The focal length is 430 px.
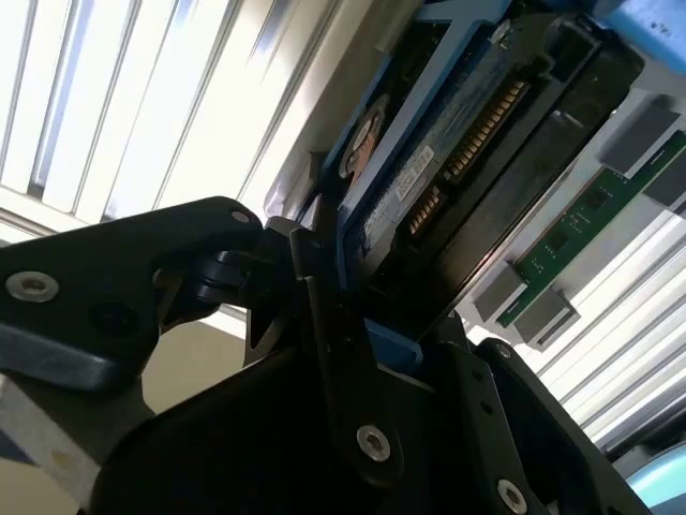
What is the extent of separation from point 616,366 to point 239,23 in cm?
34.6

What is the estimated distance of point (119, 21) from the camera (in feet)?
0.65

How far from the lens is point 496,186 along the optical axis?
0.310 feet

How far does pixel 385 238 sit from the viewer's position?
112 millimetres

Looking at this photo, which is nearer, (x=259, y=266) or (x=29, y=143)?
(x=259, y=266)

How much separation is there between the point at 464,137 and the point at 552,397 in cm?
6.8

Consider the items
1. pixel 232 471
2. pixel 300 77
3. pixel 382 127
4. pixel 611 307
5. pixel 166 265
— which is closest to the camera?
pixel 232 471

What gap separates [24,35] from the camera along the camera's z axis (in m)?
0.20

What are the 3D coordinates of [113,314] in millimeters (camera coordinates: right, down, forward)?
(-37, 10, 69)

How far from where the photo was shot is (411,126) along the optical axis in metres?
0.13

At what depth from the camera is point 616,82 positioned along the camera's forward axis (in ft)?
0.27

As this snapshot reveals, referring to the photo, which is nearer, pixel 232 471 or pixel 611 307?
pixel 232 471

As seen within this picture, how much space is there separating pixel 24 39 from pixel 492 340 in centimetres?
24.7

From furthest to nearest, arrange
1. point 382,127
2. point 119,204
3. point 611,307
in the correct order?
point 611,307 > point 119,204 > point 382,127

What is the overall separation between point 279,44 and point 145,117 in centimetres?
8.1

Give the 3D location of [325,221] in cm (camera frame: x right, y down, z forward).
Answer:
(-0.5, -1.2, 14.7)

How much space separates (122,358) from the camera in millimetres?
64

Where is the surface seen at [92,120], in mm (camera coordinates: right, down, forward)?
(-131, -71, 222)

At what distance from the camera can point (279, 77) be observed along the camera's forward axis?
21.1cm

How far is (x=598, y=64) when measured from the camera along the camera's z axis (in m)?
0.08

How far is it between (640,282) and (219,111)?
28.5cm

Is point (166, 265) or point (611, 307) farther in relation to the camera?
point (611, 307)

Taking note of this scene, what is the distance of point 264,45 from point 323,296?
0.519 ft
